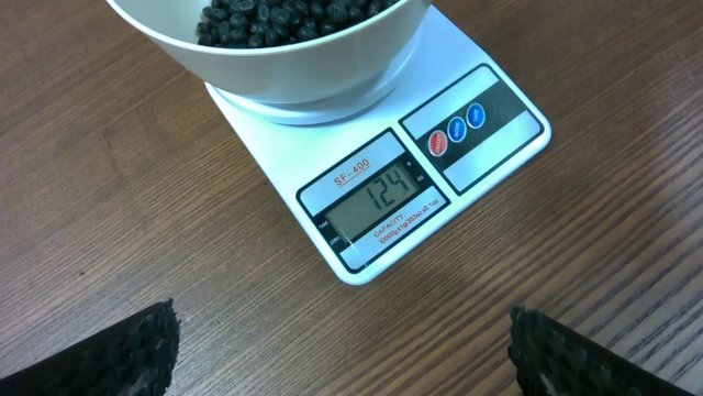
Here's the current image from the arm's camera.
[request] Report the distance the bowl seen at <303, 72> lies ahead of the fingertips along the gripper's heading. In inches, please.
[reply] 3.2 inches.
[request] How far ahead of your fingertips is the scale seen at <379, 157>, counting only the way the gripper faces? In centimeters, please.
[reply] 12.1 centimeters.
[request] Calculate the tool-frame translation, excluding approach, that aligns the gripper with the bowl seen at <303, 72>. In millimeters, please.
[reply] Left: 20 millimeters, up: 55 millimeters.
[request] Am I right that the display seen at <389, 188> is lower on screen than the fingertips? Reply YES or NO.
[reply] NO.
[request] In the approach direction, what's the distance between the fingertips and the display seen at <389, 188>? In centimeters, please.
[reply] 11.0 centimeters.
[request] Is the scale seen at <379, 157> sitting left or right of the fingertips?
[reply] Right.
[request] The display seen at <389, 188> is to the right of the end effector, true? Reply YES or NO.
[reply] YES.
